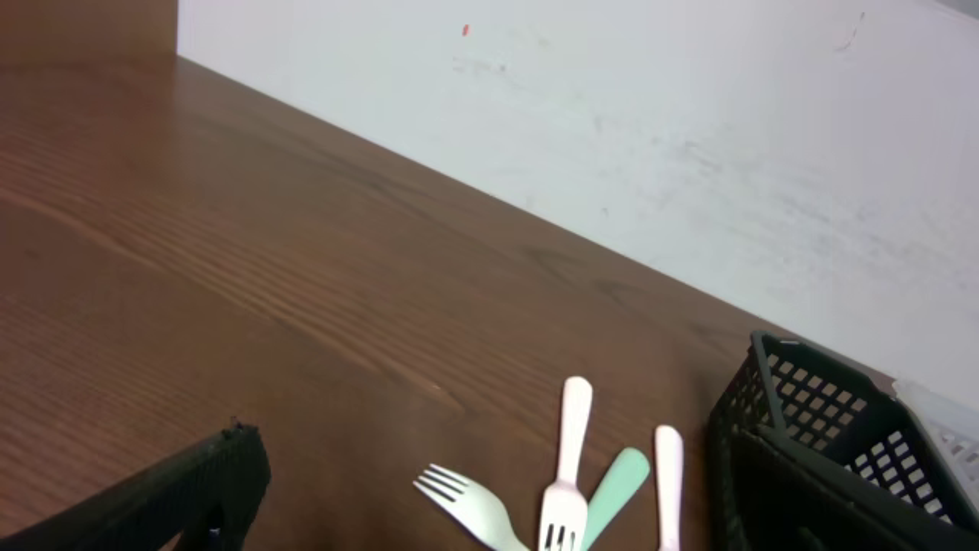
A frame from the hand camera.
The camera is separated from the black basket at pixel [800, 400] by 388 mm.
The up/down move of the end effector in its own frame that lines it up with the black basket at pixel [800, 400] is 186 mm down.
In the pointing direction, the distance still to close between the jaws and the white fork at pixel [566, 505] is 138 mm.
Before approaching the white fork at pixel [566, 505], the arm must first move 45 mm to the right and 185 mm down.
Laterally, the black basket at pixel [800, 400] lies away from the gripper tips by 242 mm to the right.
